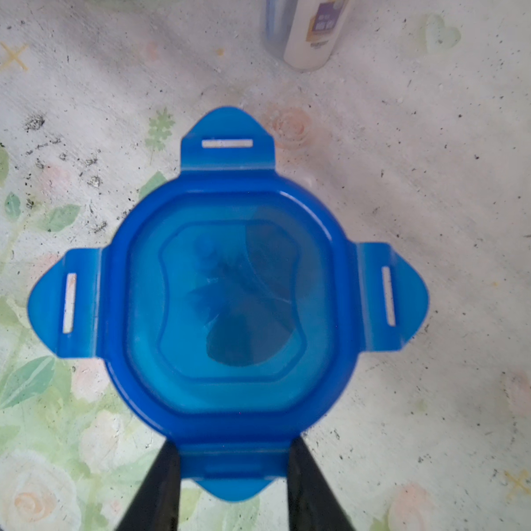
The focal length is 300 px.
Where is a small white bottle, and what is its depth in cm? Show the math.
Location: (302, 25)
Opposite edges: (264, 35), (338, 35)
Apparent span = 338 - 264 = 74 px
Actual span ≈ 6.0 cm
Distance = focal length * actual span / apparent span = 300 * 6.0 / 74 = 24.3 cm
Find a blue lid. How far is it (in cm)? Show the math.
Location: (228, 306)
Opposite edges: (130, 212), (332, 404)
Apparent span = sqrt((332 - 130)^2 + (404 - 212)^2) = 279 px
Actual span ≈ 8.9 cm
Distance = focal length * actual span / apparent span = 300 * 8.9 / 279 = 9.6 cm
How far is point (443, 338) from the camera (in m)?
0.247
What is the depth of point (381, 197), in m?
0.253
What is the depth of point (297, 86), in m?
0.257
